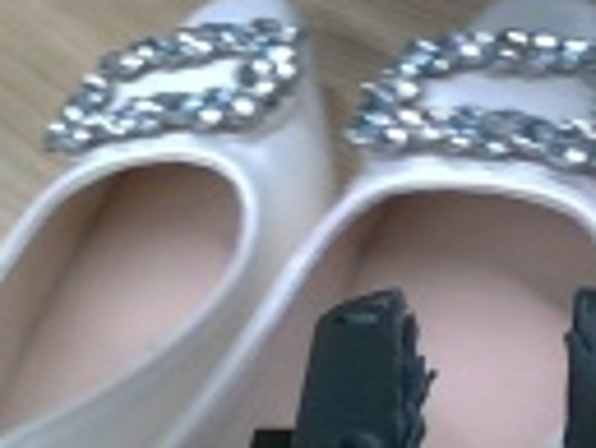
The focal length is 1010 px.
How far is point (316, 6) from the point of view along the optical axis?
28.8 centimetres

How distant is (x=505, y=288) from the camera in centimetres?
21.2

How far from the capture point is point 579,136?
17.8 cm

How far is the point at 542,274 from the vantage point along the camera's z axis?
0.208 metres

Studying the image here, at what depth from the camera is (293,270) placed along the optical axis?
0.202 metres

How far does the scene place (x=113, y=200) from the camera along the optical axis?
0.265m

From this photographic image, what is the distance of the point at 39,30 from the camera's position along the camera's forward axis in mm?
336

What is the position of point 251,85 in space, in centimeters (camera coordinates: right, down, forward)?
(-0.9, -2.8, 21.2)

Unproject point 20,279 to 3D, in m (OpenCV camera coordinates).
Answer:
(-0.067, 0.014, 0.256)

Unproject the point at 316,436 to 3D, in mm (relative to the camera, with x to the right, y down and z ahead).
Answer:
(2, 16, 77)

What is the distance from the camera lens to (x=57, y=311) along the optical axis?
258 mm

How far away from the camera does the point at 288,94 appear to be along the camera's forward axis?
21.4 cm
